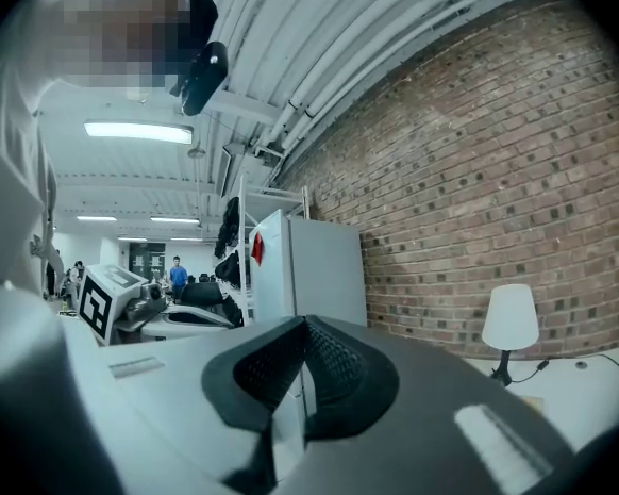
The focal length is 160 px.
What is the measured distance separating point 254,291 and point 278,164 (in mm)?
1600

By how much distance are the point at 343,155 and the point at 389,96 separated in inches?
22.02

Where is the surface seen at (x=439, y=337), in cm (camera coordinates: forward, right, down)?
(62.2, 64.4, 45.7)

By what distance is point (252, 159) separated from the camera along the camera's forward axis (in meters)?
1.762

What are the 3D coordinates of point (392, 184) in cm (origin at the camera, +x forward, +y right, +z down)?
(84.1, 48.9, -36.1)

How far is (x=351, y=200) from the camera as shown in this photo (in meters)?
1.117

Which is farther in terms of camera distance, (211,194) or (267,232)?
(211,194)

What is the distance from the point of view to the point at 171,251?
161.59 inches

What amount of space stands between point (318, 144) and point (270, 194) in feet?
2.322

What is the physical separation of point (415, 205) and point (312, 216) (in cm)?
94.9

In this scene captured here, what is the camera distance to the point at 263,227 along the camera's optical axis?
0.816m

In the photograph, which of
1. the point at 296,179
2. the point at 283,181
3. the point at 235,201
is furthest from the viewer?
the point at 283,181

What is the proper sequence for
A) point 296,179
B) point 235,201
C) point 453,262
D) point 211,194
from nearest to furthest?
point 453,262, point 235,201, point 296,179, point 211,194

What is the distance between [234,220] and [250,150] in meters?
1.204

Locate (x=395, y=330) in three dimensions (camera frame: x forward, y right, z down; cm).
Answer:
(83.4, 50.0, 49.0)

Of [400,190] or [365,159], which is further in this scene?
[365,159]

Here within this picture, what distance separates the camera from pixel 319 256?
77.1 centimetres

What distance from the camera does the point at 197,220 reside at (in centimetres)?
373.8

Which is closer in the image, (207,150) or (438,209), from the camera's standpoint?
(438,209)

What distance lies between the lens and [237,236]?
132.6cm

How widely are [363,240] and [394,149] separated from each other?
1.978ft

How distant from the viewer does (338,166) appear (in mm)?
1210

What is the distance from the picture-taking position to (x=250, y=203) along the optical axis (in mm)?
1357
